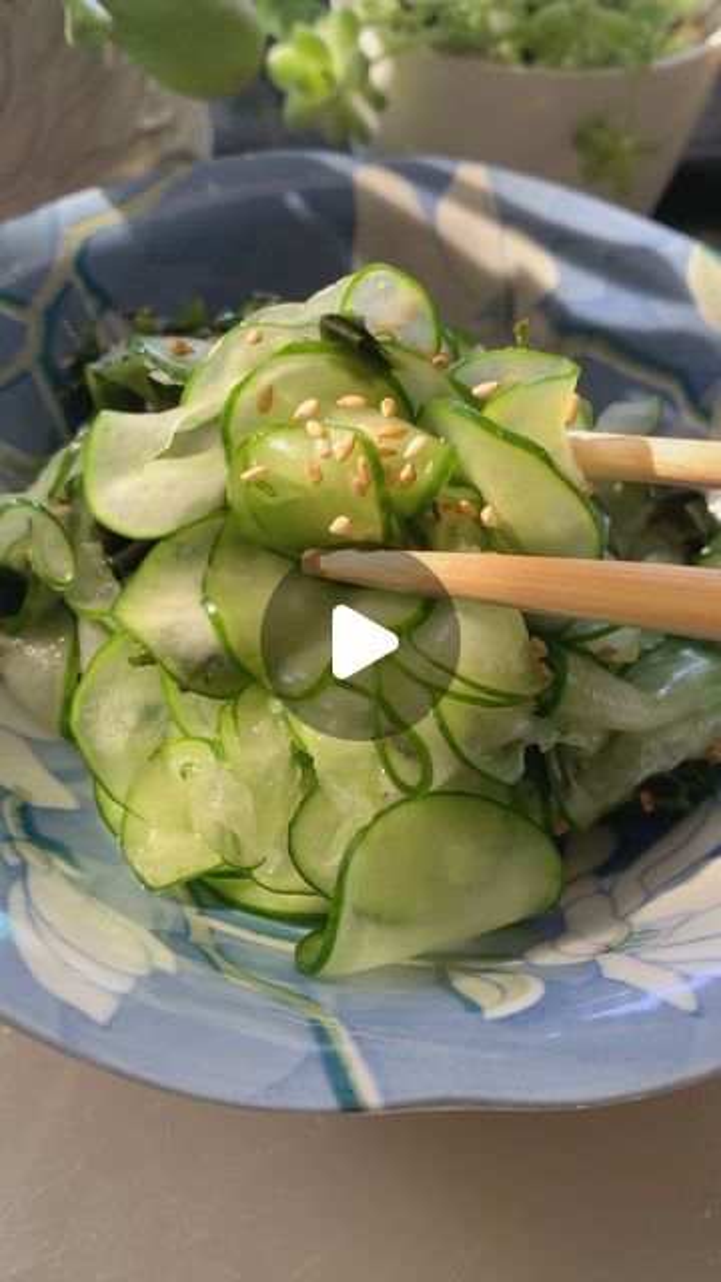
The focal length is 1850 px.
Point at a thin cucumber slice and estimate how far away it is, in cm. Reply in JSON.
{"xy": [431, 882], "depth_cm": 28.9}
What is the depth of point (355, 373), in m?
0.310
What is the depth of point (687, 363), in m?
0.383
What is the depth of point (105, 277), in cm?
38.7
